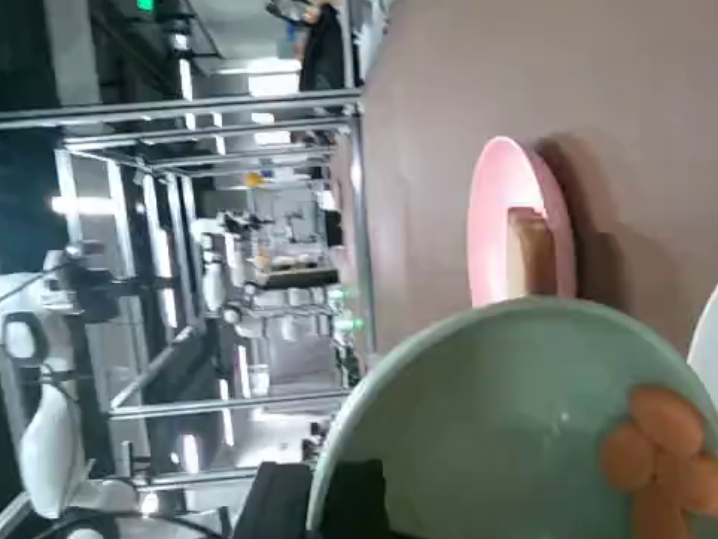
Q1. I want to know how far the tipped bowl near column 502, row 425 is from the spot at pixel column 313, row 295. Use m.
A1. 4.047

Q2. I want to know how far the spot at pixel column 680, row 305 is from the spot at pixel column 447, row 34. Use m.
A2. 0.495

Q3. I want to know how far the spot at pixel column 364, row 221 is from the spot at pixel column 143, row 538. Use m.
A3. 1.441

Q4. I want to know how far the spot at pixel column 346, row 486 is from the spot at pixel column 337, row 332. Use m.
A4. 3.521

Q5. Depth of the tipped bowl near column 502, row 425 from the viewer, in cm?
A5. 16.9

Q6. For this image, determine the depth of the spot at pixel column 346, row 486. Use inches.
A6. 5.0

